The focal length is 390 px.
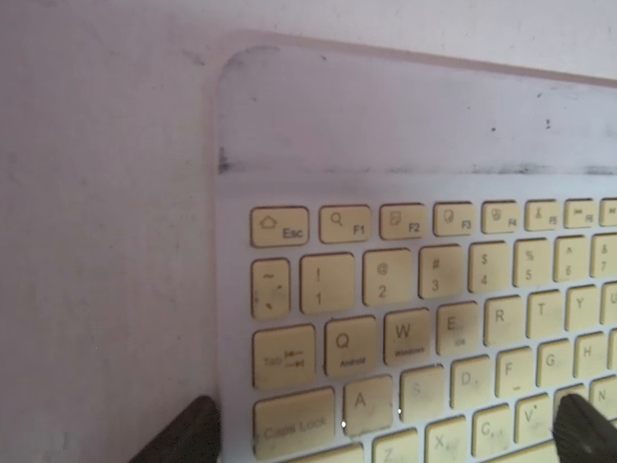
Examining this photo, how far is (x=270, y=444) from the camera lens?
0.357 feet

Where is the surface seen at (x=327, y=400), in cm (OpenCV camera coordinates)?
(0.6, 4.3, 11.0)

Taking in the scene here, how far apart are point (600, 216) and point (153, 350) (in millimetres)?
142

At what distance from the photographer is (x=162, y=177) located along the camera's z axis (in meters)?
0.10

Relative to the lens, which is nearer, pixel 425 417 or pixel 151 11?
pixel 151 11

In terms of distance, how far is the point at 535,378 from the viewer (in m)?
0.12

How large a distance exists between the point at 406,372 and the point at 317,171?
0.199ft

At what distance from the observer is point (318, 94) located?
3.88 inches

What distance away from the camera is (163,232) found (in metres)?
0.10

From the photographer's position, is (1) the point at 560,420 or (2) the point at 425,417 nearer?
(1) the point at 560,420

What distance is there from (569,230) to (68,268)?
14.1 cm

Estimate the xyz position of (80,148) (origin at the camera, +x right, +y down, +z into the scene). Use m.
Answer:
(-0.047, -0.017, 0.093)

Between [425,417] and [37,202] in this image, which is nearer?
[37,202]

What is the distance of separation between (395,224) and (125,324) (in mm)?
69

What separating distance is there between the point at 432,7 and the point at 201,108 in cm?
6.7

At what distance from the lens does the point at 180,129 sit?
9.5cm

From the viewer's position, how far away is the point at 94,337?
0.10 metres

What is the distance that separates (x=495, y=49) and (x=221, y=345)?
109mm

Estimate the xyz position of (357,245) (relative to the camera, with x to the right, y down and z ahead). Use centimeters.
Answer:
(1.4, 0.3, 10.6)

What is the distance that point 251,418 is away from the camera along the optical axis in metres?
0.11

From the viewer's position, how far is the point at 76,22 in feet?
0.29
